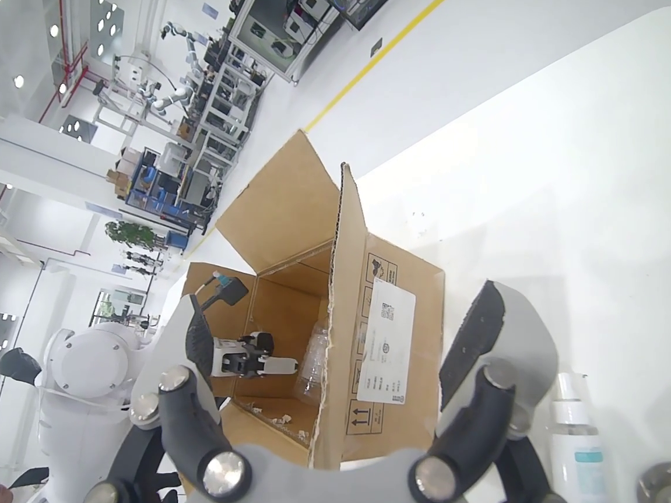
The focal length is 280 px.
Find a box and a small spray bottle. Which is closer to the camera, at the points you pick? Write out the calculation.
Box: at (314, 256), depth: about 40.3 cm
Small spray bottle: at (578, 476), depth: about 22.6 cm
Depths: 22.6 < 40.3
Closer: small spray bottle
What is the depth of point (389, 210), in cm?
52.5
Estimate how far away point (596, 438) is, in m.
0.224
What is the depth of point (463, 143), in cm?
42.6
